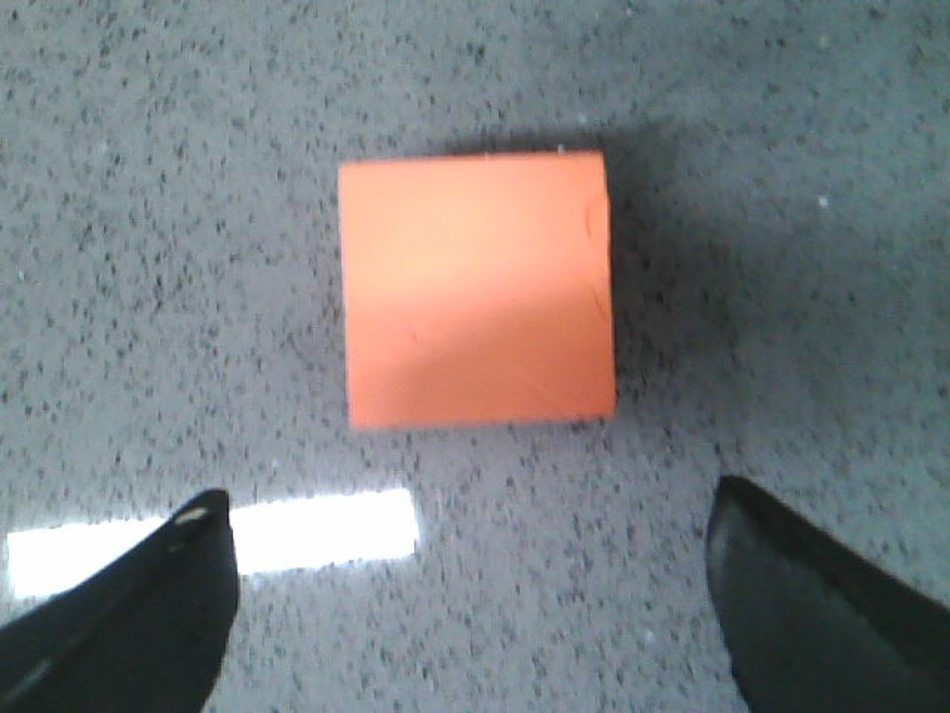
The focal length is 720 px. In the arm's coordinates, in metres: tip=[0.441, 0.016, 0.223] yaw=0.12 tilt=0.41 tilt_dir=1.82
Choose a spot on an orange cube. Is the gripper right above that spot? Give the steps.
Orange cube: pixel (480, 323)
Going straight down, the gripper lands at: (500, 461)
Gap right in the image ≈ -0.002 m
Gap up in the image ≈ 0.039 m
Image right, in the arm's axes = (cos(yaw), sin(yaw)) = (cos(0.12), sin(0.12)) = (0.993, 0.120)
Image up, in the arm's axes = (-sin(yaw), cos(yaw)) = (-0.120, 0.993)
Move = gap right × image right + gap up × image up = -0.002 × (0.993, 0.120) + 0.039 × (-0.120, 0.993) = (-0.007, 0.038) m
Target = tip + move = (0.441, 0.016) + (-0.007, 0.038) = (0.434, 0.054) m
Distance to move = √((-0.007)² + 0.038²) = 0.039 m
Lined up (within 0.02 m)? 0.039 ≥ 0.02, so no
